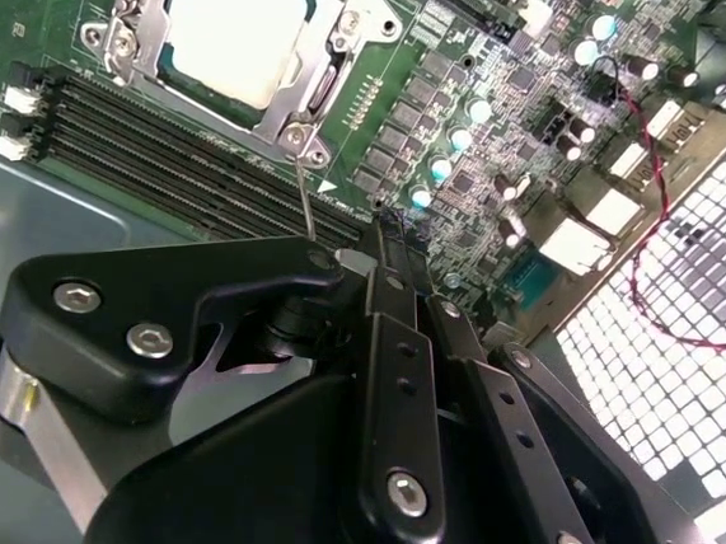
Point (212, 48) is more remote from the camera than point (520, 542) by eleven centimetres.
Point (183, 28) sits eighteen centimetres from the camera.
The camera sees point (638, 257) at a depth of nineteen centimetres.
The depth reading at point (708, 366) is fourteen centimetres.
